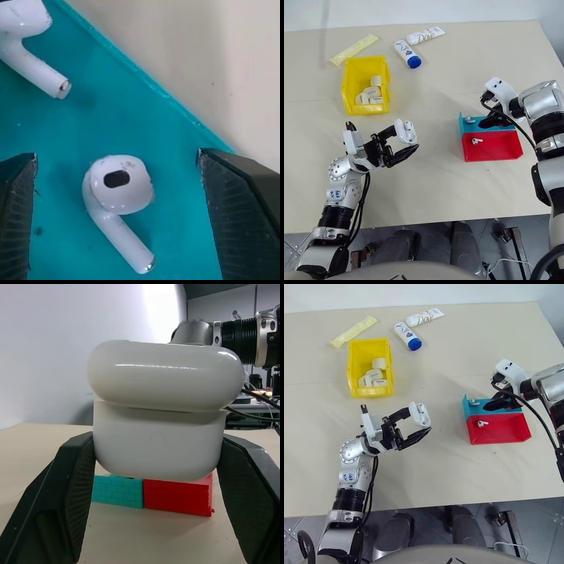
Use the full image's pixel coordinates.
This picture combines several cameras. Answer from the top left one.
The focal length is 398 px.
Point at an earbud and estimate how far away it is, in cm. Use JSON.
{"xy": [118, 189], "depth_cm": 10.3}
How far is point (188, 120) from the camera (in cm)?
11.9
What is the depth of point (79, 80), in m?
0.120
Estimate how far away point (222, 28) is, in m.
0.127
